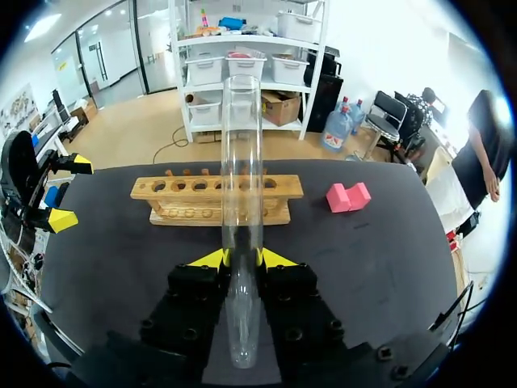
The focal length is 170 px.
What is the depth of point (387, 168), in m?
0.394
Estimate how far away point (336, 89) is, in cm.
134.3
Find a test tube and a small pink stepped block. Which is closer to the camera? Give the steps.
Test tube: pixel (241, 159), depth ≈ 9.7 cm
Small pink stepped block: pixel (350, 200), depth ≈ 29.5 cm
Depths: 9.7 < 29.5
Closer to the camera: test tube
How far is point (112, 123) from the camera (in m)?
1.984
